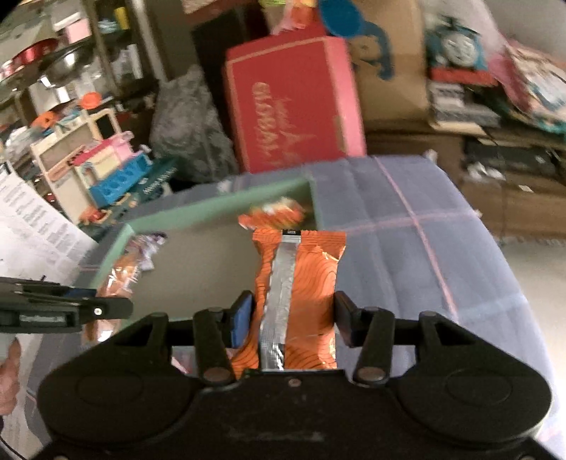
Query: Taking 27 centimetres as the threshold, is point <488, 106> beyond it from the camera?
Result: Yes.
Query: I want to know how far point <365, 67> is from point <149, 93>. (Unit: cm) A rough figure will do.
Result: 119 centimetres.
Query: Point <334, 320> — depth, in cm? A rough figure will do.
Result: 13 centimetres.
